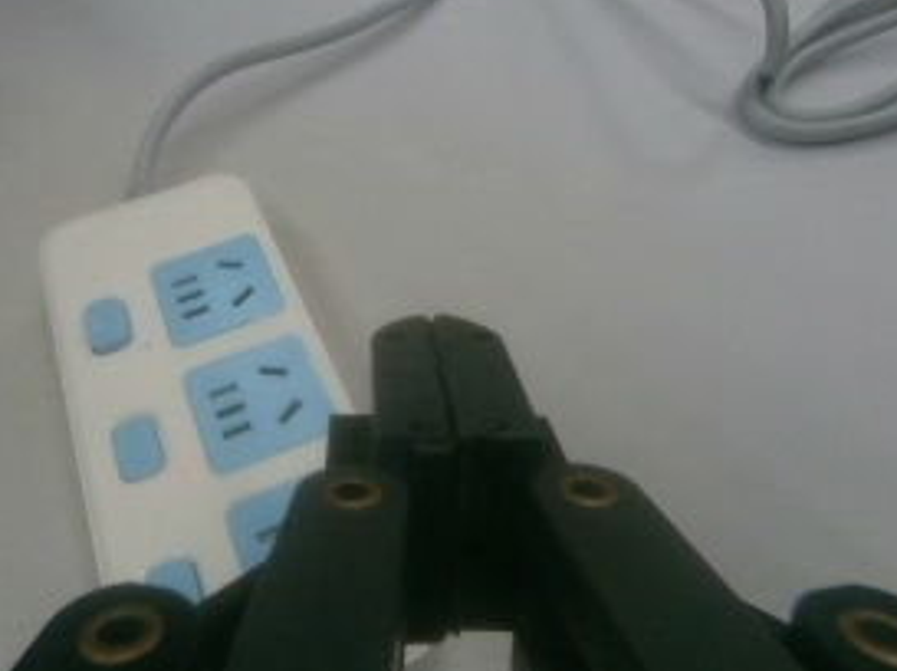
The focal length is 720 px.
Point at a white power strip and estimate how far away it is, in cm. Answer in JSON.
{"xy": [205, 396], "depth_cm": 18.9}
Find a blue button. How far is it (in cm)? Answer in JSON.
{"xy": [103, 317], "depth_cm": 20.5}
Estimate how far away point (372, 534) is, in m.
0.063
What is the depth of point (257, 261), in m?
0.216
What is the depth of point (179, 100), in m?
0.278
